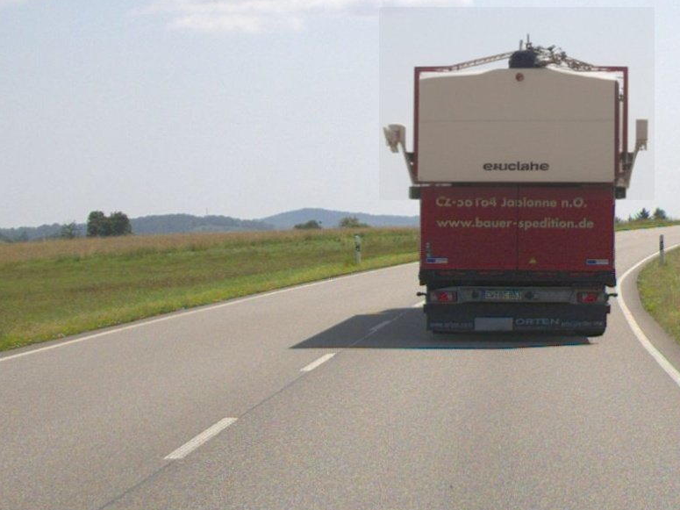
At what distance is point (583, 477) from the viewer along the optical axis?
18.0 metres

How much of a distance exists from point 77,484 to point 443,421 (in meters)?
5.95

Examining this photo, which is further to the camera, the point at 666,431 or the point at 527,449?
the point at 666,431

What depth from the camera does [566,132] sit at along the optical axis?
38149 millimetres

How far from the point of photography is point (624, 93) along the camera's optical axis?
125 feet

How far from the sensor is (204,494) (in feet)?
55.1

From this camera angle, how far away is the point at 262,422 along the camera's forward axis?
74.8ft

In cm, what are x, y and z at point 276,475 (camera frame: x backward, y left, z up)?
(-1815, 38, -132)

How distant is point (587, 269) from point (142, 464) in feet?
64.4

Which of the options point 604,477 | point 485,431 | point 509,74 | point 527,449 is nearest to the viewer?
point 604,477

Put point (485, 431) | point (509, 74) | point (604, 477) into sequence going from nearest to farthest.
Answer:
point (604, 477) < point (485, 431) < point (509, 74)

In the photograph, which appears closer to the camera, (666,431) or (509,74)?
(666,431)

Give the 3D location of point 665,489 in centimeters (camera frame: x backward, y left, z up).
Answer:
(-1740, -189, -135)

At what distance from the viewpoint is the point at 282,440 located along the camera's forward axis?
2077 cm

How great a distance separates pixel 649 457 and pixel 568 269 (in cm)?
1837

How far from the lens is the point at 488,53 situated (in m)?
38.1

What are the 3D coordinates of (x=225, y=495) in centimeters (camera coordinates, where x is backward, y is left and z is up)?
(-1678, 64, -133)

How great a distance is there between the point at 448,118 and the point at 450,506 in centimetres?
2239

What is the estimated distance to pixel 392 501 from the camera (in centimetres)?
1634

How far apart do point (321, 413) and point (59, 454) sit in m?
4.25

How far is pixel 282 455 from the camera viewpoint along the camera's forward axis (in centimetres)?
1975

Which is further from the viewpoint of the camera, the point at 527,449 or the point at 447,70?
the point at 447,70

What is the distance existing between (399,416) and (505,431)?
193cm
